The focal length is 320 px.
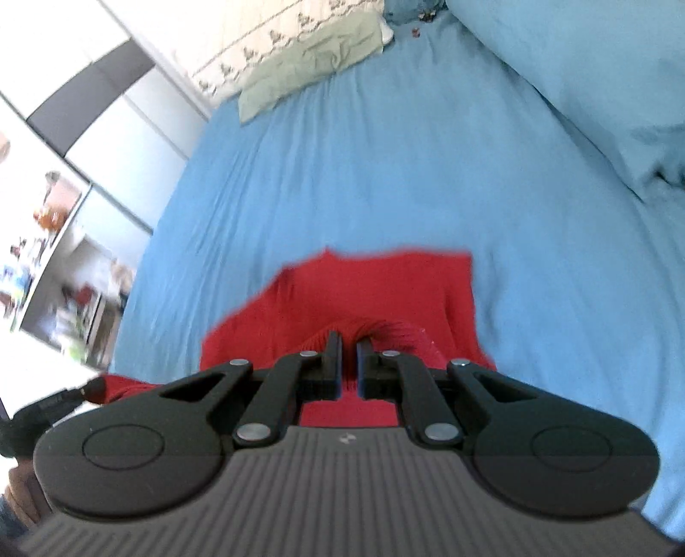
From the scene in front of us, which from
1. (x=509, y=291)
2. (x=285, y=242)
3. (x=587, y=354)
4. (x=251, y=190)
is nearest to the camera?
(x=587, y=354)

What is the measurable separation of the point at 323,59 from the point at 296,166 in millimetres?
548

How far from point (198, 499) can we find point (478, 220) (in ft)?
1.551

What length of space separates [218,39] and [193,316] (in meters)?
1.245

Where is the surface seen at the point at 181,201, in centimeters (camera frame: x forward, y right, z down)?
(103.9, -62.1, -26.3)

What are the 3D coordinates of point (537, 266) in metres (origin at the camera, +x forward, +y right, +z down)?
(0.359, 0.242, -0.008)

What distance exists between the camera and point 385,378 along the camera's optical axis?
9.2cm

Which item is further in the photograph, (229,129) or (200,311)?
(229,129)

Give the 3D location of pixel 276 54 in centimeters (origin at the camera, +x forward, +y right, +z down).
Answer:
(112.4, -31.8, -95.1)

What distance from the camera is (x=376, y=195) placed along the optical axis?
58.1cm

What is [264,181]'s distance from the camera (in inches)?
31.81

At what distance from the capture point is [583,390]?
0.838ft

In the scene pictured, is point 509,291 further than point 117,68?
No

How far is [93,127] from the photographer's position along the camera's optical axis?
87.7 cm

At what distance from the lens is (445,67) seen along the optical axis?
68.1 cm

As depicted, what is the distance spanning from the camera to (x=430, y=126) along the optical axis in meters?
0.612

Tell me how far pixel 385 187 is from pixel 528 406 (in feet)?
1.828

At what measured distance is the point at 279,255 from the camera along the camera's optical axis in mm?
616

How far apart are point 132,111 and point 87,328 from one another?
3.271ft

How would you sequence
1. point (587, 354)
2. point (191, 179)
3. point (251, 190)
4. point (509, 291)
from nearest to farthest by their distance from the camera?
point (587, 354), point (509, 291), point (251, 190), point (191, 179)

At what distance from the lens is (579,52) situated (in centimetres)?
29.4

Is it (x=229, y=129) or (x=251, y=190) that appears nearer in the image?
(x=251, y=190)

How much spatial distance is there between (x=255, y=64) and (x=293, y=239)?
1.066m
